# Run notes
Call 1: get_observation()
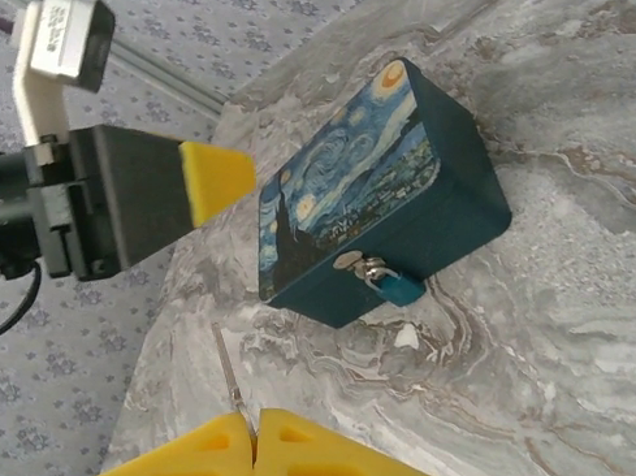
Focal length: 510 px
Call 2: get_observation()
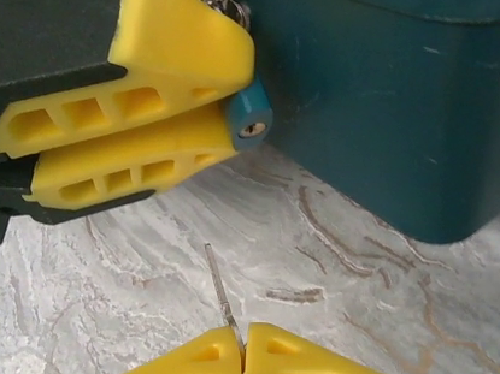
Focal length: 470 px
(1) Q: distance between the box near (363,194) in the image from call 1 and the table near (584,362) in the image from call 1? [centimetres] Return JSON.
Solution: {"value_cm": 15.4}
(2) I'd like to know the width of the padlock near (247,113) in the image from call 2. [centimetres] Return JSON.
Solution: {"value_cm": 1.3}
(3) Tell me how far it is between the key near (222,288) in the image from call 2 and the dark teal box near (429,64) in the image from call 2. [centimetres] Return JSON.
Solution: {"value_cm": 13.5}
